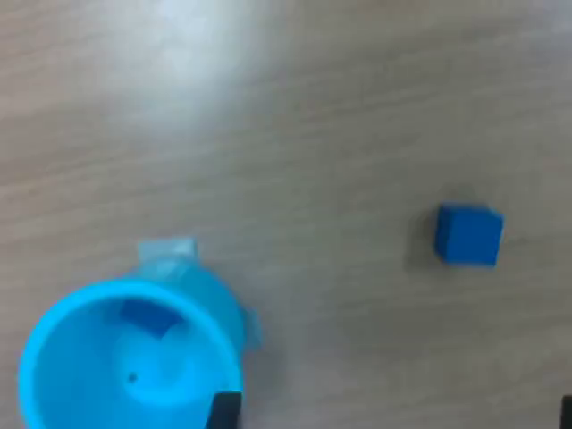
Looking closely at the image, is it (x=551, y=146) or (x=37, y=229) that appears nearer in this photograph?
(x=551, y=146)

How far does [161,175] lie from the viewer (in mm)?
302

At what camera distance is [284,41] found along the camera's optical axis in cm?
28.8

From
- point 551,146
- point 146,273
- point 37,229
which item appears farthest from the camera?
point 37,229

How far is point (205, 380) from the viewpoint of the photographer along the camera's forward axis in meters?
0.310

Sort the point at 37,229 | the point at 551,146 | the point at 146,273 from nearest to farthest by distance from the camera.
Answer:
the point at 146,273, the point at 551,146, the point at 37,229

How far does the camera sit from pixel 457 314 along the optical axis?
1.006 ft

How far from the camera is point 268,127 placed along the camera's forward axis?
0.295 metres

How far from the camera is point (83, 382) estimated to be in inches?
11.25

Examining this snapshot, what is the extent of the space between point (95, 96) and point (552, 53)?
0.241 metres

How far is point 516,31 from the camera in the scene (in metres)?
0.282

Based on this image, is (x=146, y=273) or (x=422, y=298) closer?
(x=146, y=273)

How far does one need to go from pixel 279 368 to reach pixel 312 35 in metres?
0.186

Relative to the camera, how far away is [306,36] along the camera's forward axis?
11.30 inches

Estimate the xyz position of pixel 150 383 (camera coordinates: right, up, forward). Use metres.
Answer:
(-0.077, -0.096, 0.315)

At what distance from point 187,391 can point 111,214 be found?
0.360ft

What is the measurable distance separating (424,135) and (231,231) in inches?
4.64

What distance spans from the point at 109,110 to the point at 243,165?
0.078m

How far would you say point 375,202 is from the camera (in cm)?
29.9

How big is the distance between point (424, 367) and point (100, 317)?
18.2 cm

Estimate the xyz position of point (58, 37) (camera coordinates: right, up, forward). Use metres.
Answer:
(-0.120, 0.095, 0.293)

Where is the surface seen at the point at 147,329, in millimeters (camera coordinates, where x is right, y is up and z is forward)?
(-71, -58, 283)

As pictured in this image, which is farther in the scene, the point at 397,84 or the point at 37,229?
the point at 37,229
